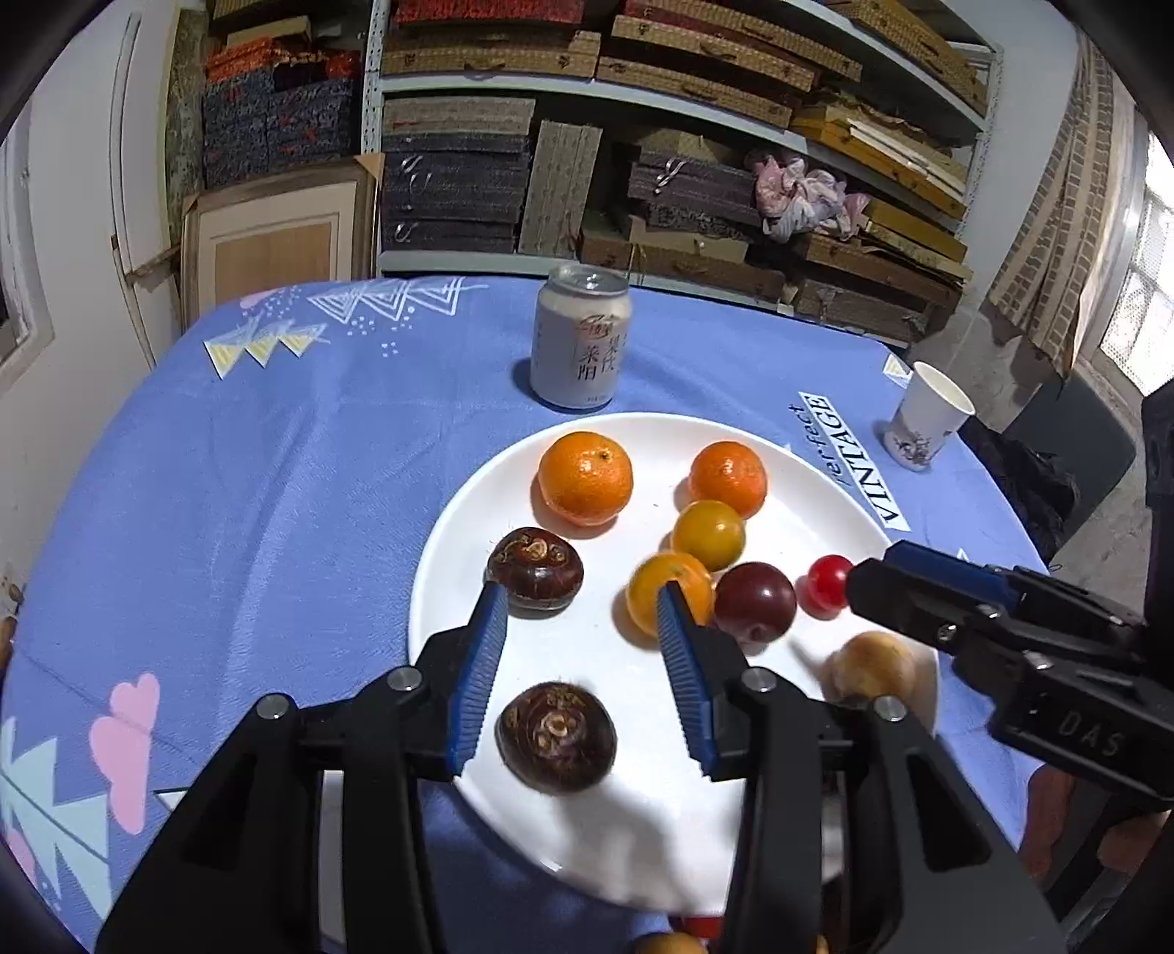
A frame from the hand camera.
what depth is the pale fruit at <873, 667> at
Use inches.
approximately 6.4 in
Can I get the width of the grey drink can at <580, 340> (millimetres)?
approximately 61 mm
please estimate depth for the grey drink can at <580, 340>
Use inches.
approximately 11.0 in
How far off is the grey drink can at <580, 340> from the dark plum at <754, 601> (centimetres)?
approximately 18.9 cm
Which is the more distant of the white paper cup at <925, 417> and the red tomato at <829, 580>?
the white paper cup
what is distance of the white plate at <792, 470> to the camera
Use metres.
approximately 0.262 m
